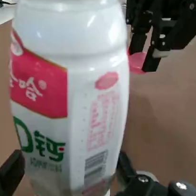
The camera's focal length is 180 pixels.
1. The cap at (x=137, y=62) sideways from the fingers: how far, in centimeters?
From here, 9.3 centimeters to the right.
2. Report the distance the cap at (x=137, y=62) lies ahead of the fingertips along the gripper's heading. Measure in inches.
The cap at (x=137, y=62) is 5.6 inches ahead.
